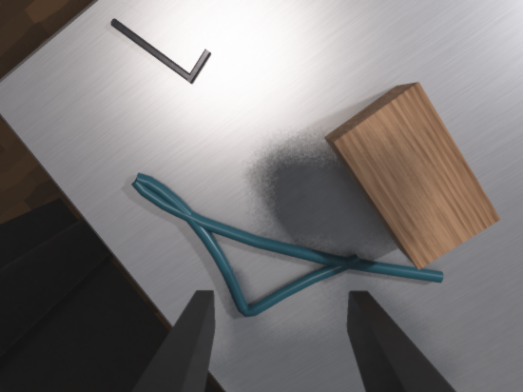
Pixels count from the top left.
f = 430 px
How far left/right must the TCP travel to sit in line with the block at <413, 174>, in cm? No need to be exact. Right: 6 cm.
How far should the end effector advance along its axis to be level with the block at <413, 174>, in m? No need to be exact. 0.04 m.
